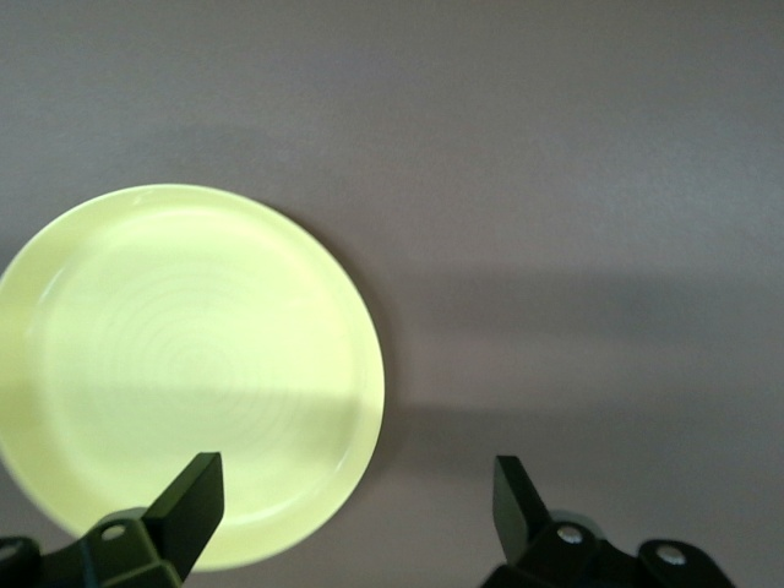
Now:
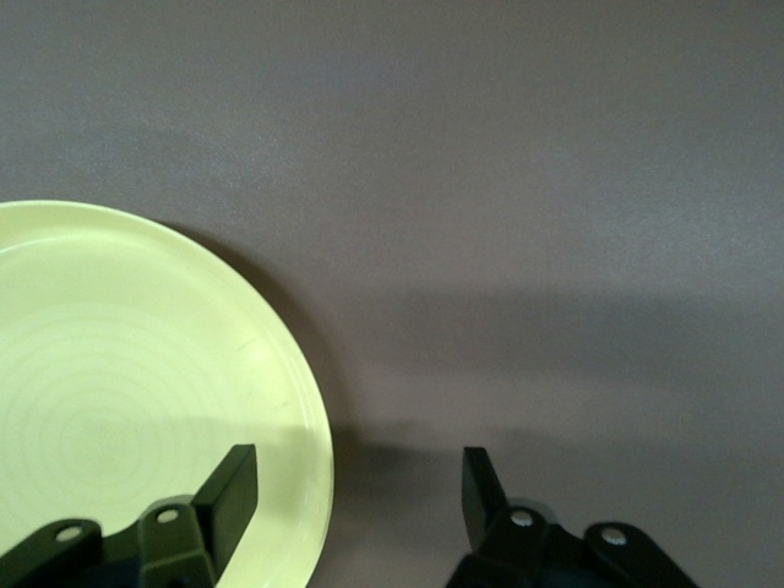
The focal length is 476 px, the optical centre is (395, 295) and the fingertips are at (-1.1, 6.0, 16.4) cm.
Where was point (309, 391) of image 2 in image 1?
[368, 338]
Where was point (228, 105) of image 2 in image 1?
[289, 104]
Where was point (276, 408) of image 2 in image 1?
[340, 353]
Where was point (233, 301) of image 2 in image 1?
[306, 262]
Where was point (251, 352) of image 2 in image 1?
[320, 303]
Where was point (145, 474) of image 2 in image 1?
[234, 397]
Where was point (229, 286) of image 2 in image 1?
[304, 248]
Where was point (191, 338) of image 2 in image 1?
[272, 291]
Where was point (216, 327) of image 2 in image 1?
[292, 282]
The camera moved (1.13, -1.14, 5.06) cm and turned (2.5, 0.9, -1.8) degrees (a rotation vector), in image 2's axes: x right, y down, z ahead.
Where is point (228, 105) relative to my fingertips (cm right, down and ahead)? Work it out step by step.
Same point in image 1: (289, 104)
Lens distortion: small
With the camera's turn undone = (289, 104) rotated by (-2.5, -0.9, 1.8) degrees = (289, 124)
Disparity in x = 289 - 228 = 61 px
Pixels from centre = 289 - 395 = -106 px
Depth = (focal length * move right - pixels from centre * move ahead) / disparity = (476 * 1.13 - (-106) * 5.06) / 61 = (537.88 - (-536.36)) / 61 = 1074.24 / 61 = 17.6 cm
Right of the camera = (x - centre x) * depth / focal length = (228 - 395) * 17.6 / 476 = -6.2 cm
Down from the camera = (y - centre y) * depth / focal length = (105 - 295) * 17.6 / 476 = -7.0 cm
From the fingertips = (right, down, depth) - fingertips = (-6.2, -7.0, 17.6) - (-1.1, 6.0, 16.4) = (-5.1, -13.0, 1.2) cm
Would closing now pinch that exact spot? no
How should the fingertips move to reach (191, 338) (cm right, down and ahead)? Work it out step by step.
Same point in image 1: (272, 291)
Lens distortion: small
With the camera's turn undone = (272, 291) rotated by (-2.5, -0.9, 1.8) degrees = (264, 308)
Disparity in x = 264 - 191 = 73 px
Pixels from centre = 264 - 395 = -131 px
Depth = (focal length * move right - pixels from centre * move ahead) / disparity = (476 * 1.13 - (-131) * 5.06) / 73 = (537.88 - (-662.86)) / 73 = 1200.74 / 73 = 16.4 cm
Right of the camera = (x - centre x) * depth / focal length = (191 - 395) * 16.4 / 476 = -7.0 cm
Down from the camera = (y - centre y) * depth / focal length = (338 - 295) * 16.4 / 476 = 1.5 cm
From the fingertips = (right, down, depth) - fingertips = (-7.0, 1.5, 16.4) - (-1.1, 6.0, 16.4) = (-5.9, -4.5, 0.0) cm
Would closing now pinch that exact spot? no
